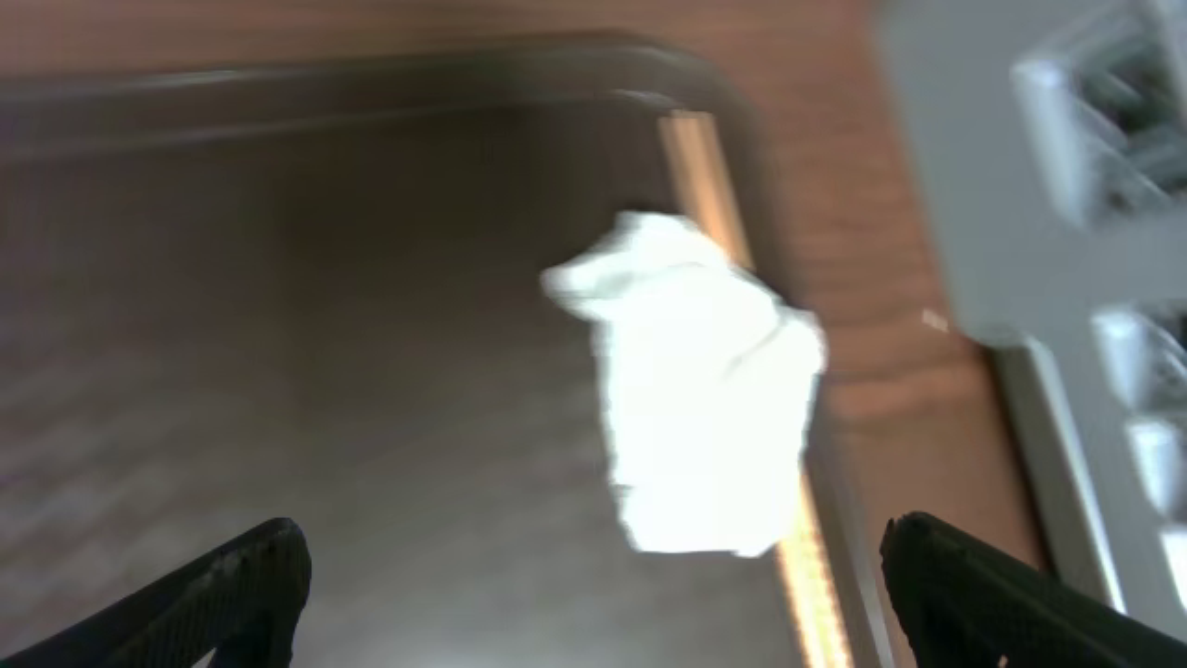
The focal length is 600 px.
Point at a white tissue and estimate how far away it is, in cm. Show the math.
Pixel: (707, 349)
Edges: (650, 213), (762, 553)
Size in pixels = √((762 − 650)² + (553 − 213)²) = 358 px
Real size ≈ 13.3 cm
Depth = focal length × real size ÷ size in pixels = 600 × 13.3 ÷ 358 = 22.3 cm
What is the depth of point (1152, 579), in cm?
22.2
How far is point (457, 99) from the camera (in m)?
0.214
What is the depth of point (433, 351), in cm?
20.2
